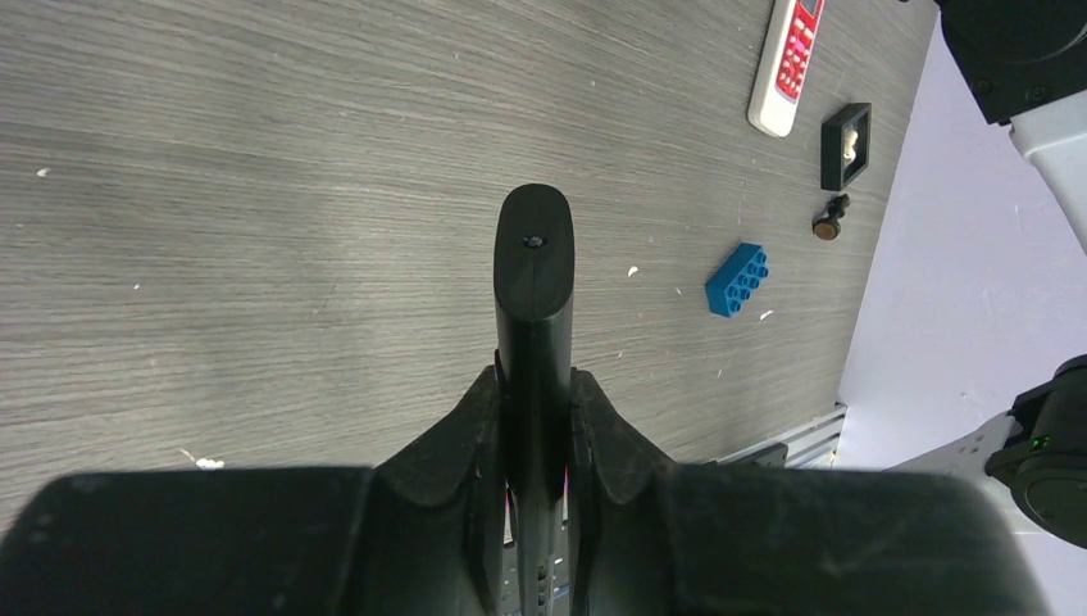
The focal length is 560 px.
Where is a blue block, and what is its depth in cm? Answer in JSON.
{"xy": [737, 279], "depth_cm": 46.7}
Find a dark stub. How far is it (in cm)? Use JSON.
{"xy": [831, 221], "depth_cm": 57.9}
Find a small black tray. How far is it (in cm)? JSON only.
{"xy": [847, 113], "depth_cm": 55.2}
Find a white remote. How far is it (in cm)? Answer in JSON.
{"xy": [787, 58], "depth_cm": 43.9}
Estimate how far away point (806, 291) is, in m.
0.619
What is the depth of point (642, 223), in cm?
39.3
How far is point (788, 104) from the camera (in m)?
0.458
